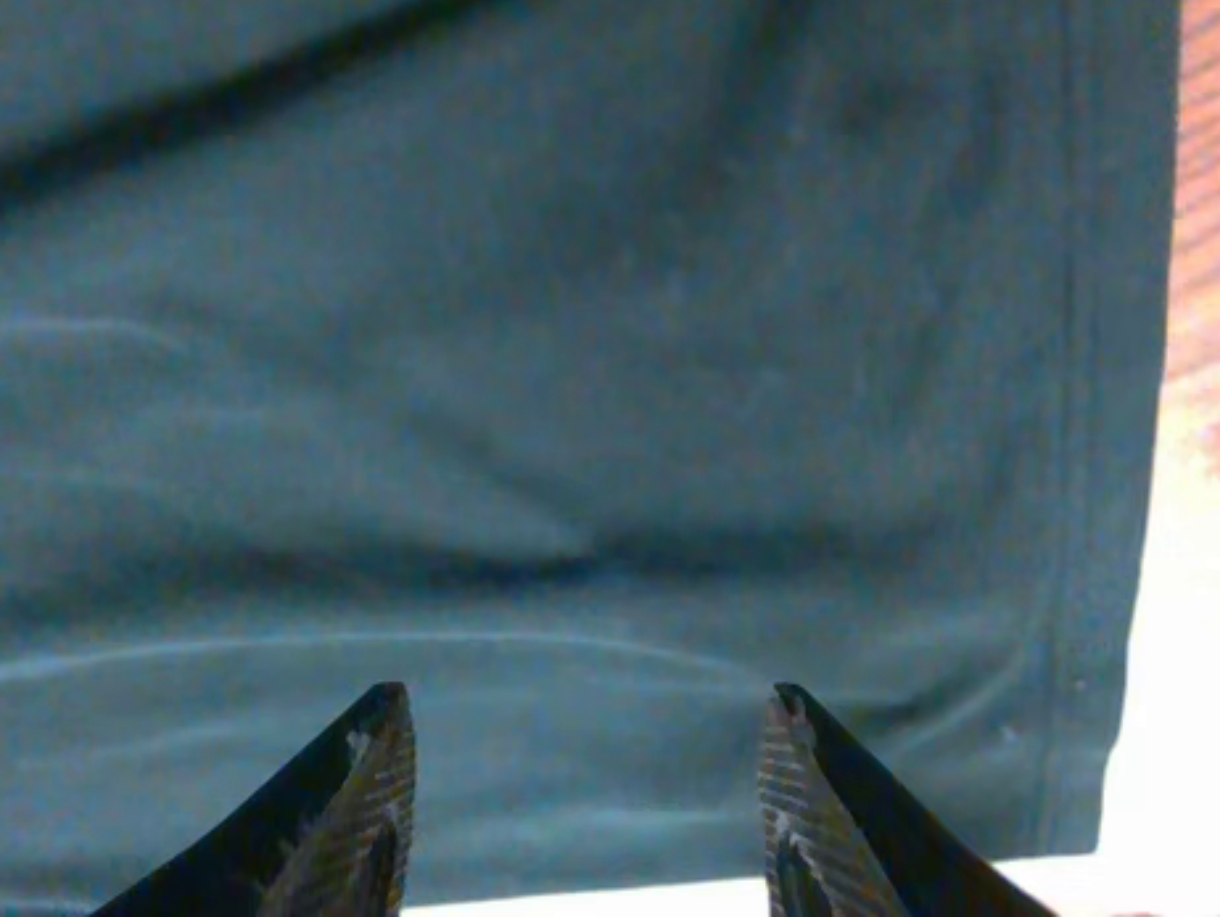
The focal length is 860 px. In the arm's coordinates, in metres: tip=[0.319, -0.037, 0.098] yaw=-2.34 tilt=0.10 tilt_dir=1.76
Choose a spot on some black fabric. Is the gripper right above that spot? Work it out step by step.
Black fabric: pixel (505, 336)
Where the gripper would land: (619, 354)
Offset right in the picture ≈ -0.025 m
Offset up in the picture ≈ 0.003 m
Picture right, in the arm's axes = (cos(yaw), sin(yaw)) = (cos(-2.34), sin(-2.34)) = (-0.696, -0.718)
Picture up, in the arm's axes = (-sin(yaw), cos(yaw)) = (0.718, -0.696)
Move = offset right * picture right + offset up * picture up = -0.025 * (-0.696, -0.718) + 0.003 * (0.718, -0.696) = (0.020, 0.016) m
Goal = tip + move = (0.319, -0.037) + (0.020, 0.016) = (0.339, -0.021) m
Distance to move = sqrt(0.020^2 + 0.016^2) = 0.026 m
Lined up (within 0.02 m)? 0.026 >= 0.02, so no
